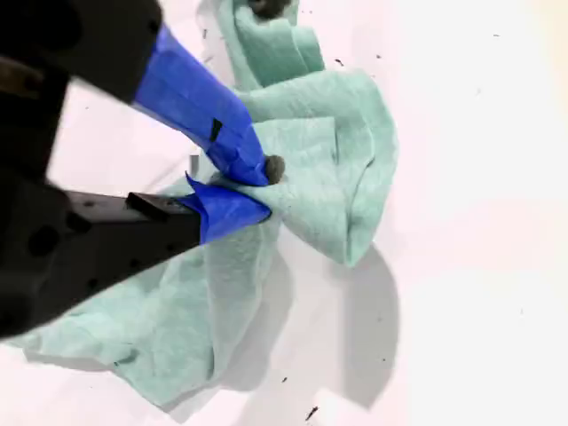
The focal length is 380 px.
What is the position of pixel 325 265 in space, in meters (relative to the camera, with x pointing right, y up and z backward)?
(0.012, -0.037, -0.209)

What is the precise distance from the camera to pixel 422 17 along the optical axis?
0.274 meters

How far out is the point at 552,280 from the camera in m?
0.176

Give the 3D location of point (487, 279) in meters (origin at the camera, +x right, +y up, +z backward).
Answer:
(0.087, -0.039, -0.184)

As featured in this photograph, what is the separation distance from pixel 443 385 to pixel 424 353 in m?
0.015

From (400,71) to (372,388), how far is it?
0.688 feet

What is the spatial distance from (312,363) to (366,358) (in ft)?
0.087

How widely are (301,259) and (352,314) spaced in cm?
4.3

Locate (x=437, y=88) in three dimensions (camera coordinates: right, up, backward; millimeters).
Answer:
(84, 81, -243)

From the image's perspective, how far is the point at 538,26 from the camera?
0.242m

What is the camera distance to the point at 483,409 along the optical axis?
6.38 inches

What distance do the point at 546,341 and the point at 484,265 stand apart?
4.1cm

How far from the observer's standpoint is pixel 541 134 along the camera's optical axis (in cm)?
20.9

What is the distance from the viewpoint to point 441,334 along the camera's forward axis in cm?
17.9

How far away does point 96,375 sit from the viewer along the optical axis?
0.703 feet

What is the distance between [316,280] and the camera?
0.676 feet

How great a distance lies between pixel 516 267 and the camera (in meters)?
0.183
